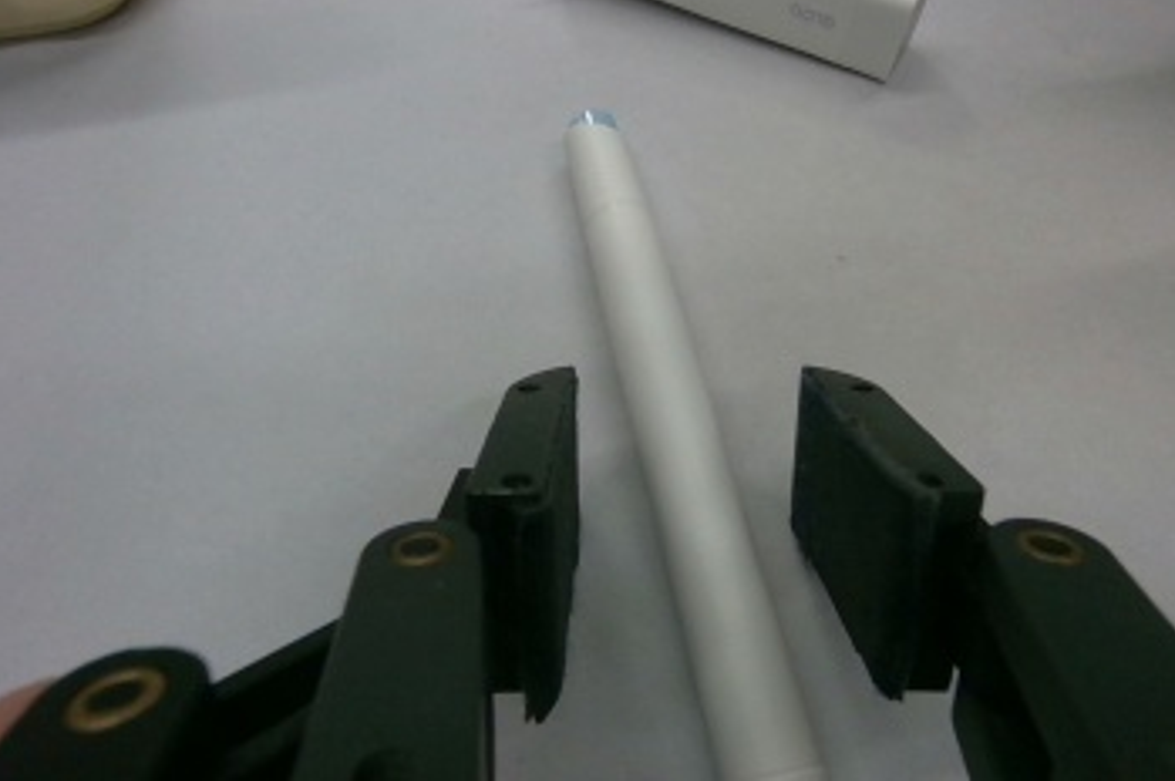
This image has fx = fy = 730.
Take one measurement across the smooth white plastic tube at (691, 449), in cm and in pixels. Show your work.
True size ≈ 1.1 cm
Opposite edges: (646, 464), (720, 441)
Size in pixels = √((720 - 646)² + (464 - 441)²) = 77 px
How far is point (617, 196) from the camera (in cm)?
13.3
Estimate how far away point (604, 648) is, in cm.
10.1
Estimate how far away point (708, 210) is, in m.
0.147
